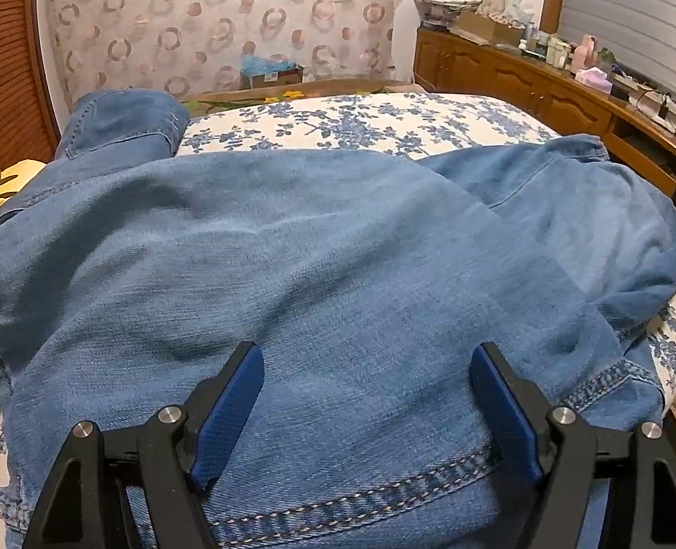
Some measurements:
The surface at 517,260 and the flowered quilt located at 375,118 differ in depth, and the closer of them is the surface at 517,260.
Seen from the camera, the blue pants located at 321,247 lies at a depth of 134 mm.
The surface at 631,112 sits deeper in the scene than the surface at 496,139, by 473 mm.
